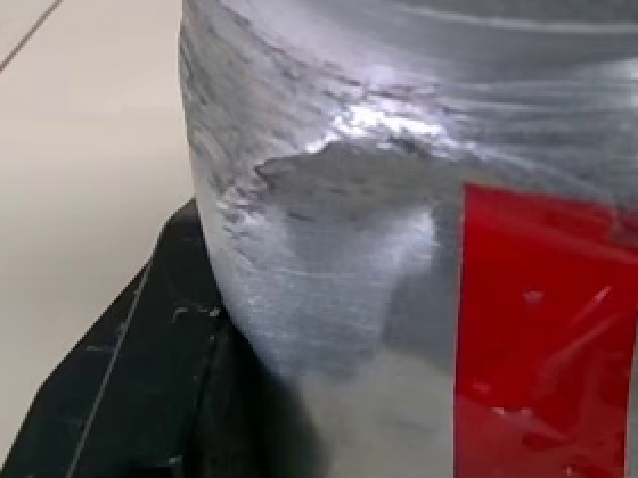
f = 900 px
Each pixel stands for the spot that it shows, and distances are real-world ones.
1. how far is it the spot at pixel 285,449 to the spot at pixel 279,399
Looks like 5mm.
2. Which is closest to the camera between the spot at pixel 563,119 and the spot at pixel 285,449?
The spot at pixel 563,119 is in front.
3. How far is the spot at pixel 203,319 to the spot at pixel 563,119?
My estimate is 31mm.
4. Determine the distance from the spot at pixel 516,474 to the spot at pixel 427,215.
About 20mm apart.
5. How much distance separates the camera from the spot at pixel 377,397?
Approximately 62mm.
